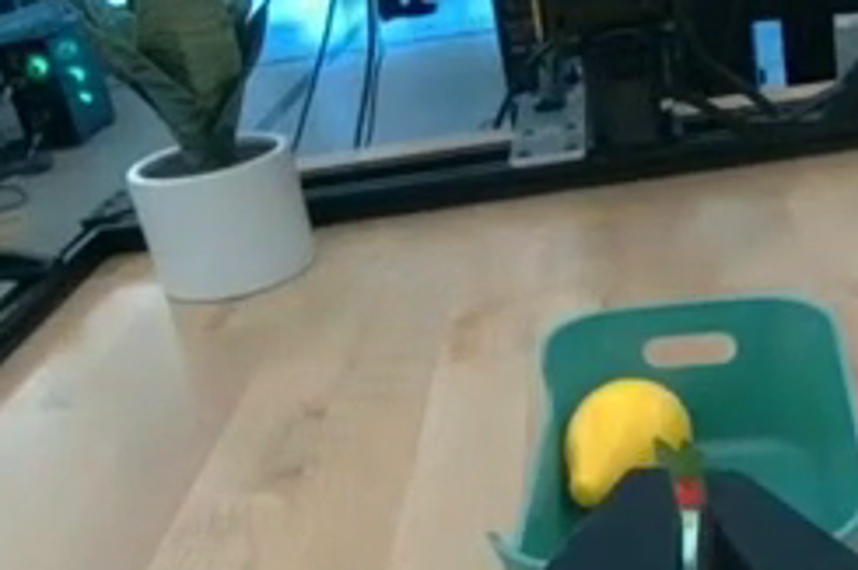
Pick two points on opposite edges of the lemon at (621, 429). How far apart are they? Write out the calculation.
True size ≈ 4.5 cm
Endpoints: (567, 466), (672, 395)
Apparent size = sqrt((672 - 567)^2 + (466 - 395)^2) = 127 px
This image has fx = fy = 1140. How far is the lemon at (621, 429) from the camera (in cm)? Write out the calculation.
Distance = focal length * true size / apparent size = 1140 * 4.5 / 127 = 40.4 cm
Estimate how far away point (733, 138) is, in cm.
73.2
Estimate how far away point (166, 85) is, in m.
0.621
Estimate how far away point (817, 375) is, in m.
0.405
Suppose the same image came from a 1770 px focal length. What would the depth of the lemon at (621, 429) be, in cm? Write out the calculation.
Distance = focal length * true size / apparent size = 1770 * 4.5 / 127 = 62.7 cm
